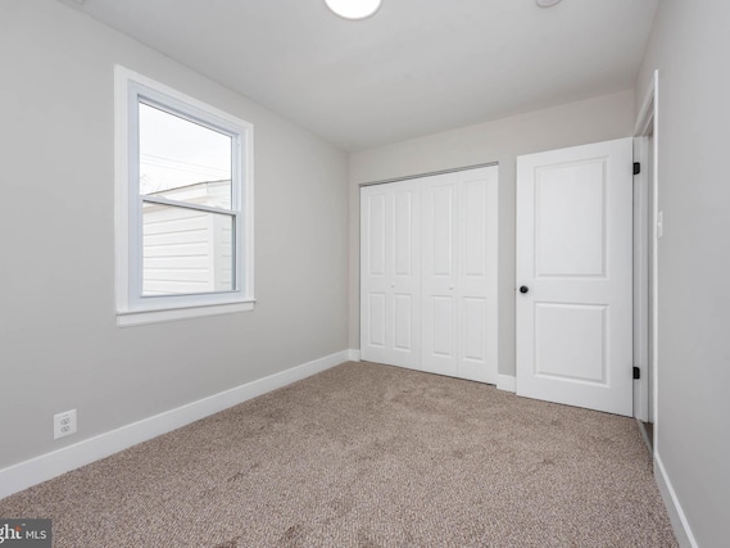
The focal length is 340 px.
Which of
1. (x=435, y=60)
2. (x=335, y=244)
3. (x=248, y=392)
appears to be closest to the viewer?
(x=435, y=60)

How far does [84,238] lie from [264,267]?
1.30 meters

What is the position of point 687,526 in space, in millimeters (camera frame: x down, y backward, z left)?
(947, -1251, -1209)

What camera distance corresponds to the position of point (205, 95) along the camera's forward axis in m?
2.54

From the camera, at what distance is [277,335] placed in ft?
10.4

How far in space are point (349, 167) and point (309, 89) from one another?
1.42 meters

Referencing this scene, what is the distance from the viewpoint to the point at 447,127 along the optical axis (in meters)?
3.31

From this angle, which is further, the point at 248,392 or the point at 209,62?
the point at 248,392

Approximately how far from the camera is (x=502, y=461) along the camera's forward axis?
6.21 feet

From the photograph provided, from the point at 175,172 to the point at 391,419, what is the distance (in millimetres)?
2326

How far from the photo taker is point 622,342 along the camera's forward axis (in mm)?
2482

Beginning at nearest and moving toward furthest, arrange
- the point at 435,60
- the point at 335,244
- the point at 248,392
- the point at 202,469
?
the point at 202,469
the point at 435,60
the point at 248,392
the point at 335,244

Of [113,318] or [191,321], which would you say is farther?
[191,321]

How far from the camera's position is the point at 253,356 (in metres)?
2.93

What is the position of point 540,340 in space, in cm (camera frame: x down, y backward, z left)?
(55, -280, -146)

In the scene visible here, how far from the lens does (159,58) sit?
2.26 metres

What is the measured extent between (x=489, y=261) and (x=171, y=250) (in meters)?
2.63

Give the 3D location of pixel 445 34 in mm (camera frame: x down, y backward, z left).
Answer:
(-1427, -2023, -484)

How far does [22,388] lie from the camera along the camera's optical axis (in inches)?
68.2

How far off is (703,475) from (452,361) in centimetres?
232

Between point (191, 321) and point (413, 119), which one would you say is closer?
point (191, 321)

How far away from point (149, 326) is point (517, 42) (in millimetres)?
2918

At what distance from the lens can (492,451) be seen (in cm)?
201
